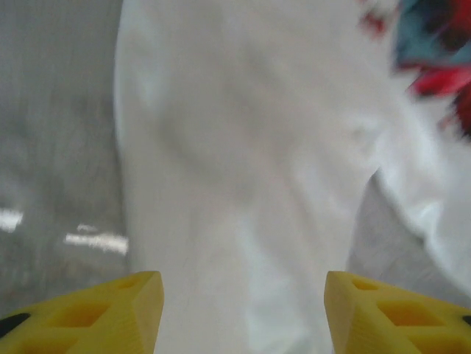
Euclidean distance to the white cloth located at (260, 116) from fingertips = 107 mm
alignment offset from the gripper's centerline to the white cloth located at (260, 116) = right 10 mm, then up 30 mm
